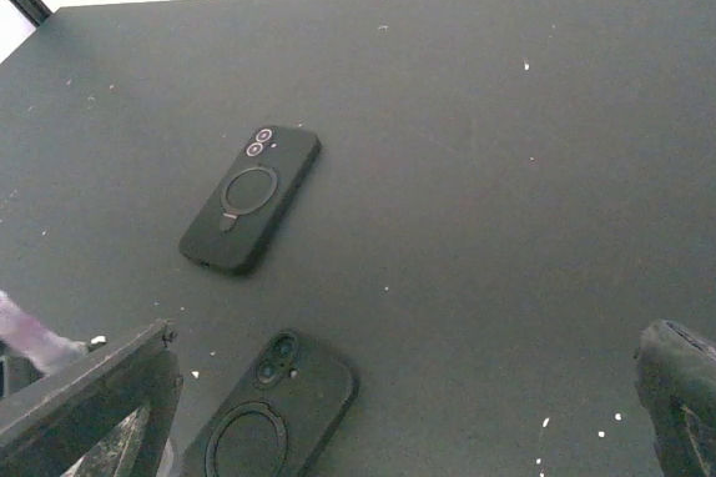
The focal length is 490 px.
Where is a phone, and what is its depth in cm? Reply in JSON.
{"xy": [226, 239], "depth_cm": 41.2}
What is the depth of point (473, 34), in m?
0.51
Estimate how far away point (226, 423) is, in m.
0.32
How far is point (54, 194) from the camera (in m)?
0.52
